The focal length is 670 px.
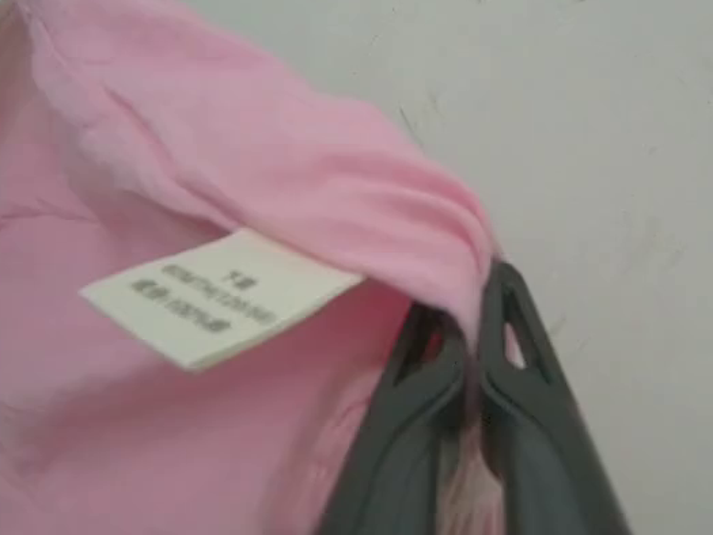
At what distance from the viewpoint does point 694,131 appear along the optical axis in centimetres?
29.1

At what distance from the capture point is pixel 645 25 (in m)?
0.29

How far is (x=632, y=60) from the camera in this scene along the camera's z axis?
0.989 feet

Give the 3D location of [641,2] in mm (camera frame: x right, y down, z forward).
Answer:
(135, -127, 294)

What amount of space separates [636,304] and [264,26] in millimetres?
292

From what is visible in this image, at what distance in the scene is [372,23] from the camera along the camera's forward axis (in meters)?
0.39

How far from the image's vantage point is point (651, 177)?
308mm

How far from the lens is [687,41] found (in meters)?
0.28

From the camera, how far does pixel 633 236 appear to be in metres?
0.32

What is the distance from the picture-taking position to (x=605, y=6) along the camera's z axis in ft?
1.00

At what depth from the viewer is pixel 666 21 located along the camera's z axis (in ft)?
0.95

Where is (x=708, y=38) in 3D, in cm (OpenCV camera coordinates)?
(16.1, -10.4, 27.9)

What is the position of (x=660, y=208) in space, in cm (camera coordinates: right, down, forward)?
(14.8, -2.8, 30.9)
